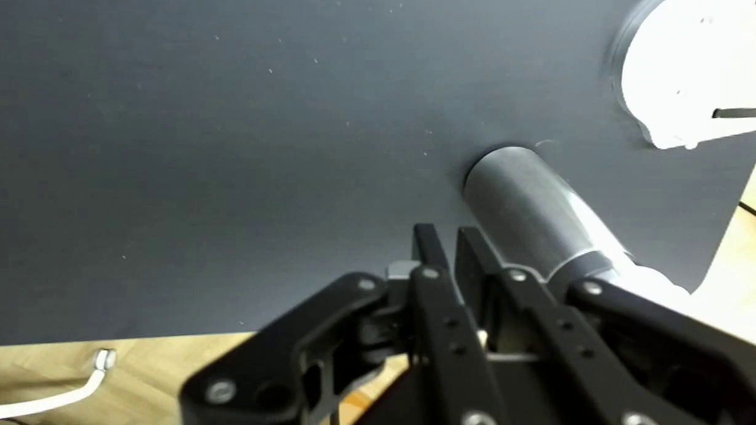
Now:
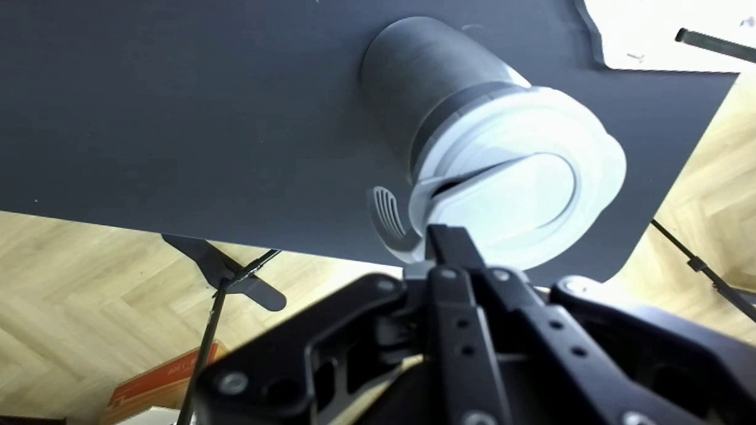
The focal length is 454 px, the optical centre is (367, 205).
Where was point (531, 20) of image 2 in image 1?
[589, 126]
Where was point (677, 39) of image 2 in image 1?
[713, 116]
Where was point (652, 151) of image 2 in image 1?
[709, 192]
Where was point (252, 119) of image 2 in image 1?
[389, 237]
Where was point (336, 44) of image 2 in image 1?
[444, 176]
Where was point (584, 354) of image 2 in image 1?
on the gripper
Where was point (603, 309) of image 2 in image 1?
on the gripper
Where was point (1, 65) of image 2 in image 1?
[219, 239]
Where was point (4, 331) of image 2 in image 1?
[156, 389]
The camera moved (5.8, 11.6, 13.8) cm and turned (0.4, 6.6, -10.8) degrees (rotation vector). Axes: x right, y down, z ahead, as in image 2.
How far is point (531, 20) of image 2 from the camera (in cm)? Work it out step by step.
In image 1: (589, 126)
Lens distortion: small
Without the rotation = (589, 126) rotated by (-0.4, -6.6, 10.8) degrees = (537, 169)
Disparity in y = 169 - 20 = 149 px
Pixels from centre = 169 - 205 = -36 px
Depth = (focal length * move down - pixels from centre * move ahead) / disparity = (454 * 11.6 - (-36) * 13.8) / 149 = (5266.4 - (-496.8)) / 149 = 5763.2 / 149 = 38.7 cm
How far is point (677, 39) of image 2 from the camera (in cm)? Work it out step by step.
In image 1: (713, 116)
Lens distortion: small
Without the rotation = (713, 116) rotated by (-0.4, -6.6, 10.8) degrees = (646, 183)
Disparity in y = 183 - 39 = 144 px
Pixels from centre = 183 - 205 = -22 px
Depth = (focal length * move down - pixels from centre * move ahead) / disparity = (454 * 11.6 - (-22) * 13.8) / 144 = (5266.4 - (-303.6)) / 144 = 5570 / 144 = 38.7 cm
